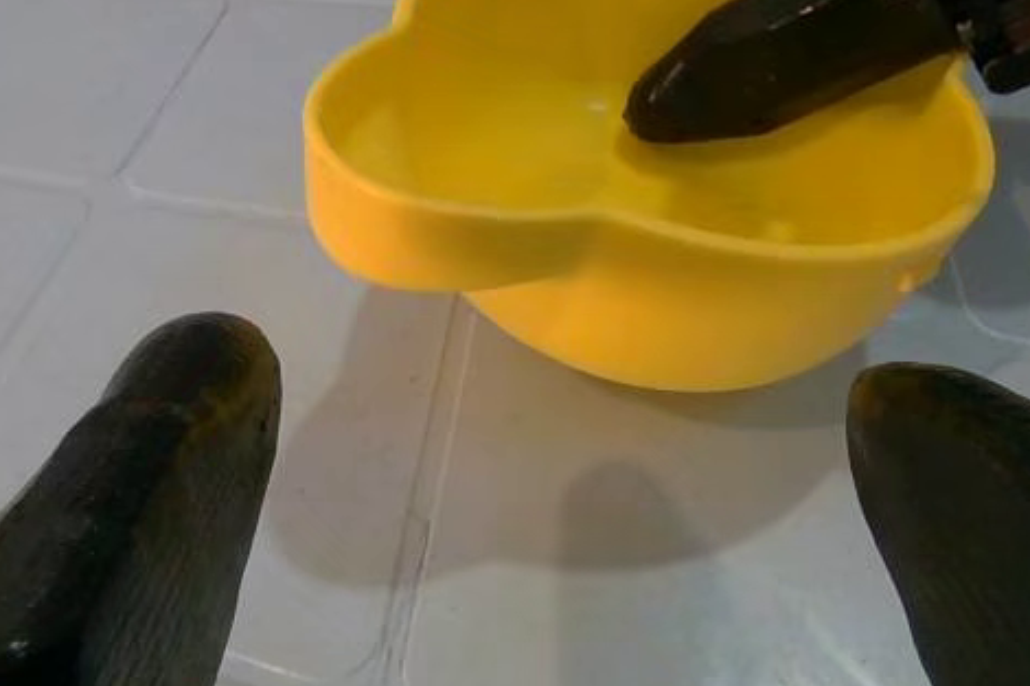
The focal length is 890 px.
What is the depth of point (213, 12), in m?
0.324
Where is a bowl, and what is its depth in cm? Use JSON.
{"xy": [481, 172], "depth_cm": 20.6}
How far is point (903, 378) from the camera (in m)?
0.095
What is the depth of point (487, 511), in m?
0.180
